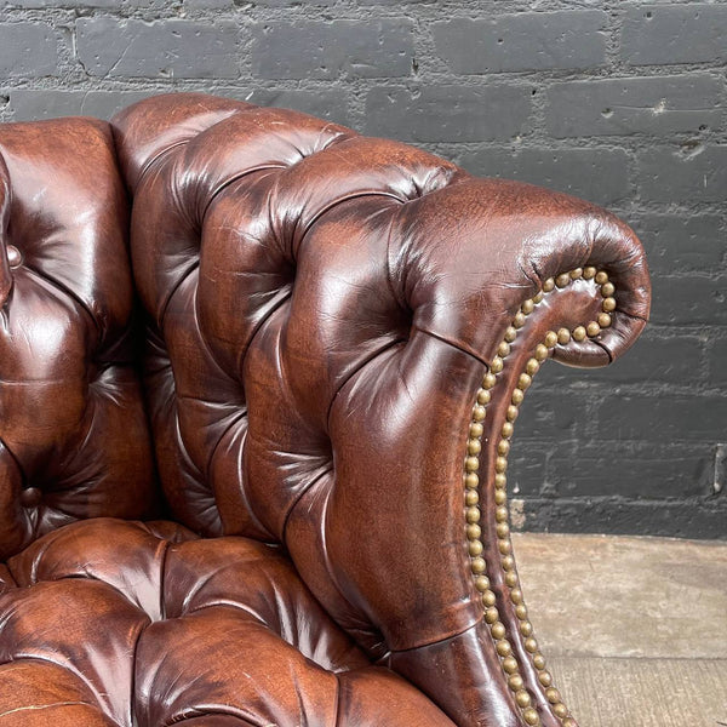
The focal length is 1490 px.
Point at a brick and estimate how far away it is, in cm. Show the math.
Pixel: (524, 41)
Opposite edges: (435, 45), (605, 36)
Size in the image = √((605 - 435)² + (45 - 36)²) = 170 px
Physical size ≈ 20.0 cm
Depth = focal length · physical size / size in the image = 1490 · 20.0 / 170 = 175.3 cm
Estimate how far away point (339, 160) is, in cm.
113.1
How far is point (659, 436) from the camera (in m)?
1.886
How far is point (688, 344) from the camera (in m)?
1.847
